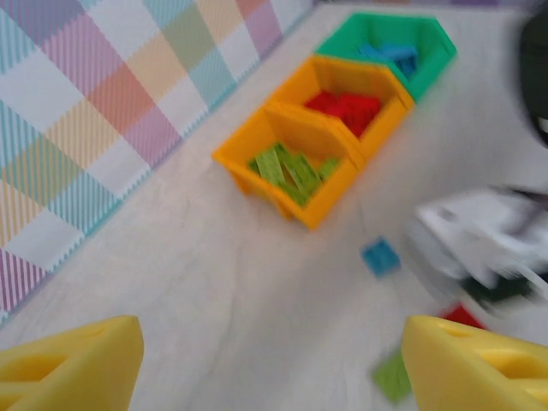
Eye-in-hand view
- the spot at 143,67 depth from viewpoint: 23.1 inches
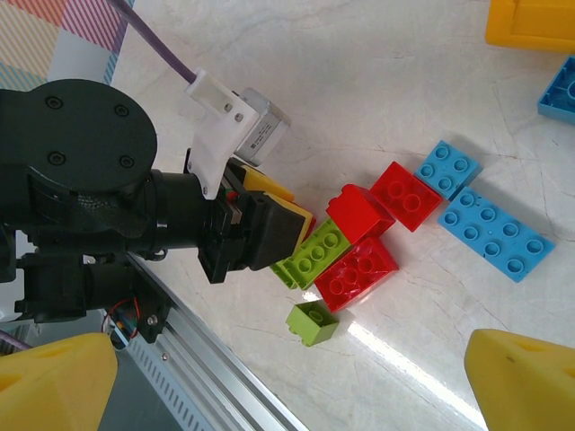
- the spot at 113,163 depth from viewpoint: 6.2 inches
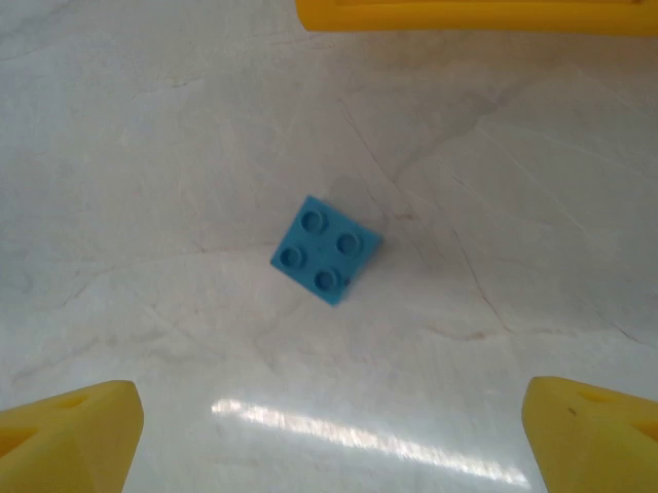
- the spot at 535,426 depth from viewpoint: 3.5 inches
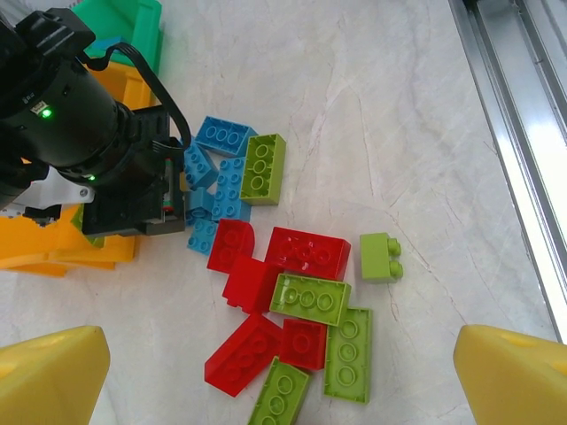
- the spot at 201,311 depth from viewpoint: 13.0 inches
